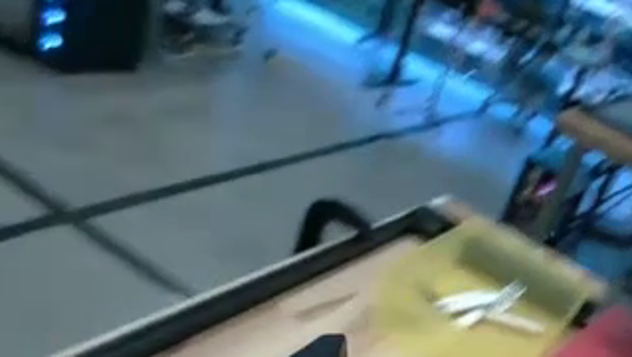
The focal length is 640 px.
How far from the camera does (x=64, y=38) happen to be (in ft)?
10.638

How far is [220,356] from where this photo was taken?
1.922 feet

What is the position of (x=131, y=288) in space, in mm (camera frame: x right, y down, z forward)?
(-526, 327, 1984)

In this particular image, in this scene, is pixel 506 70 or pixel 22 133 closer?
pixel 22 133

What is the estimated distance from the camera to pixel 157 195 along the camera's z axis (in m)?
2.528

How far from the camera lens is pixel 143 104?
3.289 metres

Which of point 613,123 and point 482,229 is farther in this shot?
point 613,123

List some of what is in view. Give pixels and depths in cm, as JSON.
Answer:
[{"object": "yellow tray", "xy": [480, 294], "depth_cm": 77.0}]

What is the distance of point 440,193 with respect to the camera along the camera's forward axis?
3.294 meters

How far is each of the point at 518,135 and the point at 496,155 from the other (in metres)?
0.552

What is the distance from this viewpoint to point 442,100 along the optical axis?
15.379 feet

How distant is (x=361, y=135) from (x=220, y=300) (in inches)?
124.11

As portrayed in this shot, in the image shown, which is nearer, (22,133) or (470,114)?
(22,133)

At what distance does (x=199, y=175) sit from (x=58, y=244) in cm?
75.8

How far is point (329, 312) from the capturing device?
0.688 metres

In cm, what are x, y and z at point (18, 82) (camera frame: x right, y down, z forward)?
(-125.5, -40.0, 312.6)

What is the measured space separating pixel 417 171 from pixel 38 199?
6.064 feet

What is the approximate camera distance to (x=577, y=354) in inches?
26.71
